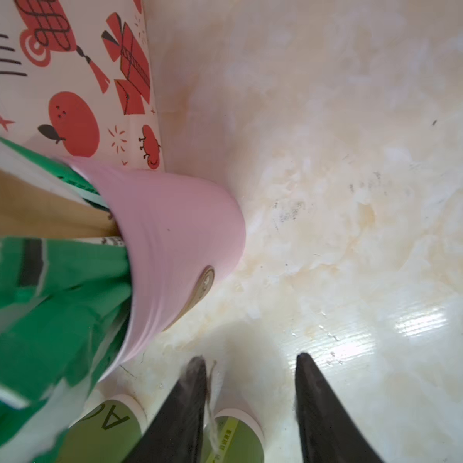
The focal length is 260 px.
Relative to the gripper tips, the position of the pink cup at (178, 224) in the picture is higher.
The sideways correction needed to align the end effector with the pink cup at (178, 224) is 3.7 cm to the left.
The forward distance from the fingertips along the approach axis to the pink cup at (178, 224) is 6.6 cm.
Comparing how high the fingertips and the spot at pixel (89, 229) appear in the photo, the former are lower.
